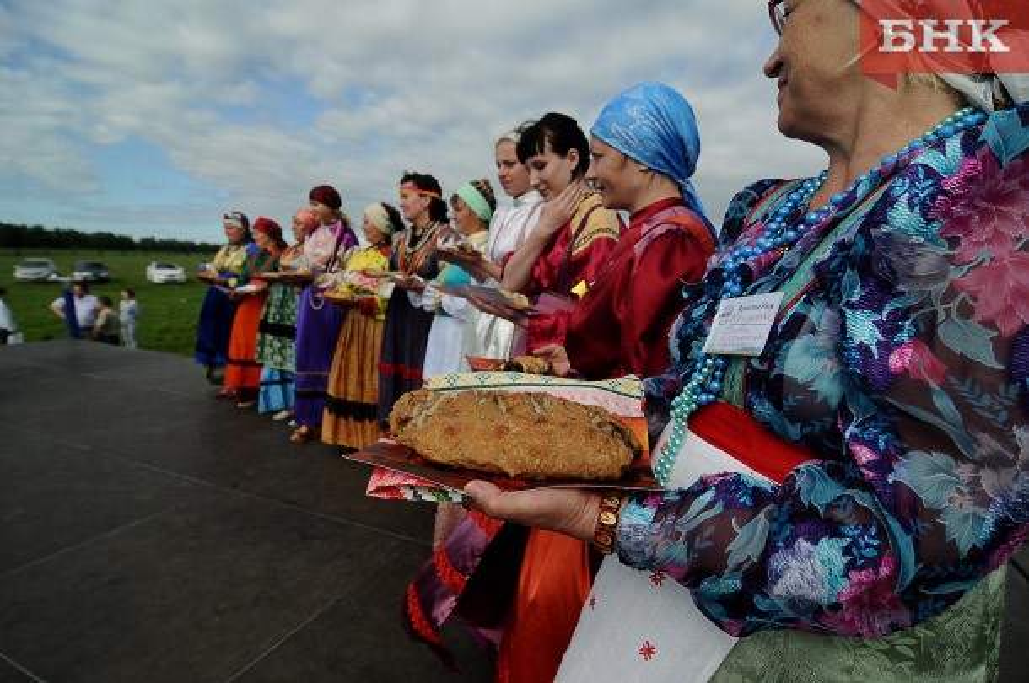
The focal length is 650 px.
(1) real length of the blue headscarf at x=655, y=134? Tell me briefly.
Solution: Around 32 centimetres long.
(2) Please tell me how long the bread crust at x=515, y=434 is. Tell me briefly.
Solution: Estimated 31 centimetres.
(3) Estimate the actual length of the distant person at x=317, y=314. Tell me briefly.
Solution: Around 150 centimetres, longest side.
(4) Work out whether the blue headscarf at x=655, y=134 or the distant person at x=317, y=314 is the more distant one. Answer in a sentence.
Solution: The distant person sits farther back.
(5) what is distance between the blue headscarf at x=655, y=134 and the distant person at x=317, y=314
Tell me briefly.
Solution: Approximately 280 centimetres.
